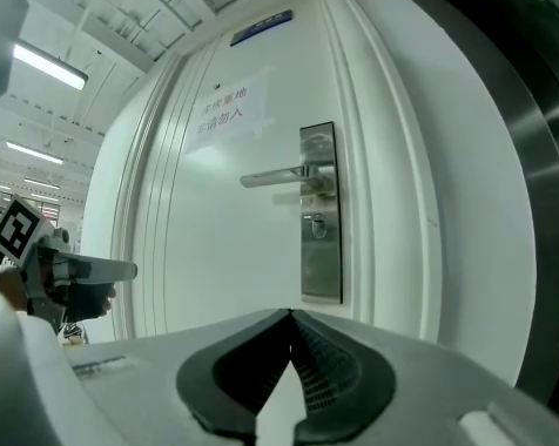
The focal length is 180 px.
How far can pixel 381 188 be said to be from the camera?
22.0 cm

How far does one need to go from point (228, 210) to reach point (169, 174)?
1.102ft

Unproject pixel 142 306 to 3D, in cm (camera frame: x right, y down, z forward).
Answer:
(-51.9, 31.8, 54.8)

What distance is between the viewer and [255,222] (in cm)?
35.6

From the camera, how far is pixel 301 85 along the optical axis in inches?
13.99

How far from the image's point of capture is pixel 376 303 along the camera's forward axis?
205mm

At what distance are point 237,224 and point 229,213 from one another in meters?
0.038

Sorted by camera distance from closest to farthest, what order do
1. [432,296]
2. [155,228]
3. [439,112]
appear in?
[432,296], [439,112], [155,228]

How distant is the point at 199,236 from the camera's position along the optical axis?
0.430m

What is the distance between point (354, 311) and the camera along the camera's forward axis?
9.00 inches

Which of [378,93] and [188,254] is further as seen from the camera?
[188,254]

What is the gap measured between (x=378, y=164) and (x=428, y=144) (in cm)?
8.3

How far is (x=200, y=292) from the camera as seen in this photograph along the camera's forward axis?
0.407 meters

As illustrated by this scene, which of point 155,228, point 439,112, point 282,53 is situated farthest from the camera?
point 155,228

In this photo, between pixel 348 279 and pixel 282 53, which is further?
pixel 282 53

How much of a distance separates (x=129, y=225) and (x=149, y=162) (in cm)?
28.3

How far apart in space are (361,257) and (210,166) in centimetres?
42.1

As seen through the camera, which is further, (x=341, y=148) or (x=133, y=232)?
(x=133, y=232)

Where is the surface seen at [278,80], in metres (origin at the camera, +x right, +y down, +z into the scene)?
(-0.006, -0.378, 0.391)

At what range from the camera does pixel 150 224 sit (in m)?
0.565

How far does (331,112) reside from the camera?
1.016ft

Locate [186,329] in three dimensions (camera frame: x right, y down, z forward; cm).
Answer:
(-25.9, 29.3, 42.1)

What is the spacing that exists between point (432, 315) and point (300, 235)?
9.10 inches
